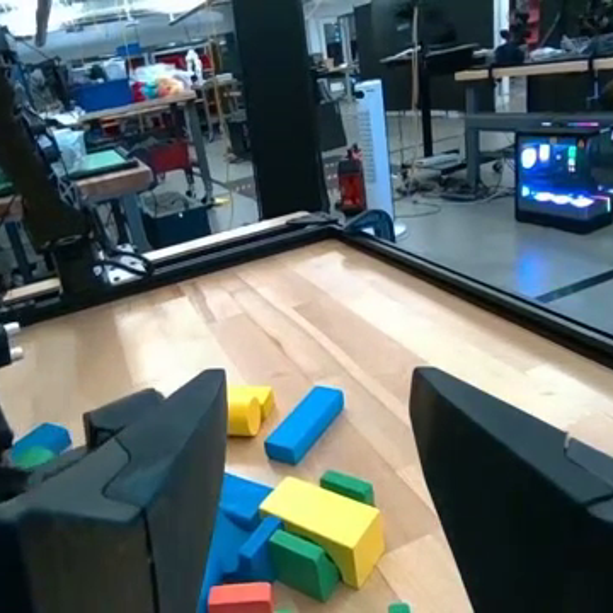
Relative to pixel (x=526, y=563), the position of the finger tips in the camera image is higher.
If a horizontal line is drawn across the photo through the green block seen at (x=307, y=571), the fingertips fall above it.
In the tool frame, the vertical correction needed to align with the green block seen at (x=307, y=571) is 16.5 cm down.
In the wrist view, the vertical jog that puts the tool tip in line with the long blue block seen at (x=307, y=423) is 16.0 cm down.
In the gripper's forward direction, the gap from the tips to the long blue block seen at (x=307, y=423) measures 24.5 cm.
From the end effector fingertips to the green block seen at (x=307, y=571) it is 20.2 cm.
